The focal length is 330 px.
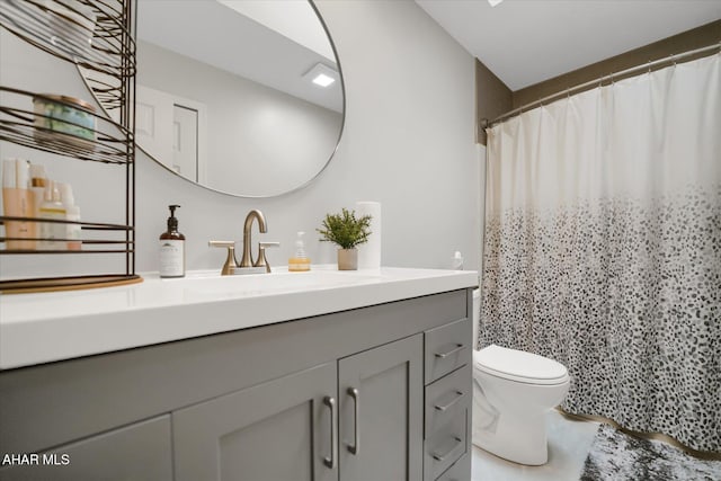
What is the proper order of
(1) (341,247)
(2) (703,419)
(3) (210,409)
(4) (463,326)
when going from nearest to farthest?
(3) (210,409), (4) (463,326), (1) (341,247), (2) (703,419)

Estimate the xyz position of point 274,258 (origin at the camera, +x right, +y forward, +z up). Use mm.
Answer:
(-314, 1198, -66)

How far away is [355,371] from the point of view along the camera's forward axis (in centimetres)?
72

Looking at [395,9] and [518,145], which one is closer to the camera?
[395,9]

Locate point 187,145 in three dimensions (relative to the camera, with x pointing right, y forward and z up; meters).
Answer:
(-0.53, 1.01, 0.29)

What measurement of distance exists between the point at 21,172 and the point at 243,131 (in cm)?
63

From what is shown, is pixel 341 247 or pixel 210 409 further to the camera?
pixel 341 247

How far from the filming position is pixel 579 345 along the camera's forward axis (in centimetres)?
195

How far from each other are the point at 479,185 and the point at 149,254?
2138mm

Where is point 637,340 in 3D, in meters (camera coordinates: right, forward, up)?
(1.48, 1.76, -0.54)

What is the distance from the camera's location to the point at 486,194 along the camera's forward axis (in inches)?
97.3

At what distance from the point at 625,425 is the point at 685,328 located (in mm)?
608

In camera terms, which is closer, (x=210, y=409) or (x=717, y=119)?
(x=210, y=409)

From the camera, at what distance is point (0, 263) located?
27.6 inches

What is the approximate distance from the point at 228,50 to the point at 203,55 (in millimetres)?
91

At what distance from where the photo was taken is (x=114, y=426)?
424mm

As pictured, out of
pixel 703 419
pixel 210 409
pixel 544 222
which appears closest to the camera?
pixel 210 409

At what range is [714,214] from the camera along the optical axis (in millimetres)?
1563

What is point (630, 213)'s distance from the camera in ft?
5.89

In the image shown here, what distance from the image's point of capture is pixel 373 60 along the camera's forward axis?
1.58 meters

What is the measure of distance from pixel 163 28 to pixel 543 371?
76.1 inches

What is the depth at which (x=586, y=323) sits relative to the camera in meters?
1.93

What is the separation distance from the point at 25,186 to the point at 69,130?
0.14 m
